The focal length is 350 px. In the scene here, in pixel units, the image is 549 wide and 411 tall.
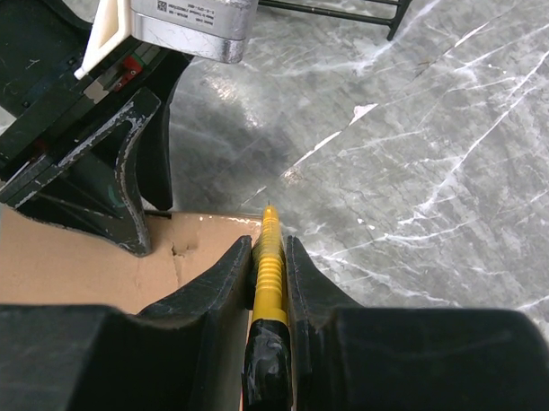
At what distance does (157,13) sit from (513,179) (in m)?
0.29

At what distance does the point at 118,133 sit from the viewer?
15.6 cm

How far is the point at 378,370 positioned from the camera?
0.03 metres

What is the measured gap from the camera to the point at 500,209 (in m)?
0.28

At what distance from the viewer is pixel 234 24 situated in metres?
0.12

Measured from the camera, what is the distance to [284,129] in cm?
29.5

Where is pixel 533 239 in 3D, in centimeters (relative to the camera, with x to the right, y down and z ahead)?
(20.8, 2.7, 27.7)

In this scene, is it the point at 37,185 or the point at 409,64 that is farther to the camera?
the point at 409,64

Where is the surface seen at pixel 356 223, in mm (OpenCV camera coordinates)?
(67, 15, 288)

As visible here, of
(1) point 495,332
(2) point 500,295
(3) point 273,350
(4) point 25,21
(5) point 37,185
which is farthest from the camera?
(2) point 500,295

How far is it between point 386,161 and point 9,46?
0.25 meters

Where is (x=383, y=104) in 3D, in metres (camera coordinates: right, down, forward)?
(0.090, -0.084, 0.291)

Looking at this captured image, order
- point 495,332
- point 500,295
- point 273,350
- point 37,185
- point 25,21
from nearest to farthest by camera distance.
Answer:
point 495,332
point 273,350
point 25,21
point 37,185
point 500,295

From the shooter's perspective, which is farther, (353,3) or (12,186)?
(353,3)

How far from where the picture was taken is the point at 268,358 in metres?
0.08

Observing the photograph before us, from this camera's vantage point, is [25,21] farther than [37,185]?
No

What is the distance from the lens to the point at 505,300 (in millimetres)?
277

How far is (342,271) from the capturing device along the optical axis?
0.940ft

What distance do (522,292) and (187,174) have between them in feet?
0.95

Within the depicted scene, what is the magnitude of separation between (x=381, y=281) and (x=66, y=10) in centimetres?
26.6

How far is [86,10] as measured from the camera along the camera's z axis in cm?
31.2

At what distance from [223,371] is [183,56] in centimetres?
16.8

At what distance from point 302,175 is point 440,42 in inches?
6.35
